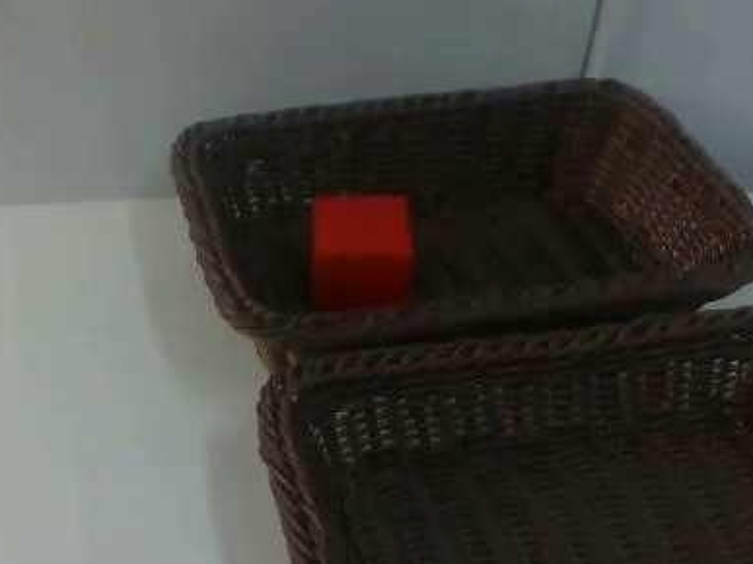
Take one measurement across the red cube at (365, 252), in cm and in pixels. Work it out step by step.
Real span ≈ 4.9 cm
Opposite edges: (314, 252), (411, 252)
Span in the image = 411 - 314 = 97 px
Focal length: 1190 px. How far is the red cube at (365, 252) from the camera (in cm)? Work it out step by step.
Distance = focal length · real span / span in the image = 1190 · 4.9 / 97 = 60.1 cm
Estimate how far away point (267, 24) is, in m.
0.68
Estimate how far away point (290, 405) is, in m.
0.53
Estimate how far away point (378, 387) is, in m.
0.55
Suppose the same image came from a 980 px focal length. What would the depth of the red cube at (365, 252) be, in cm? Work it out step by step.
Distance = focal length · real span / span in the image = 980 · 4.9 / 97 = 49.5 cm
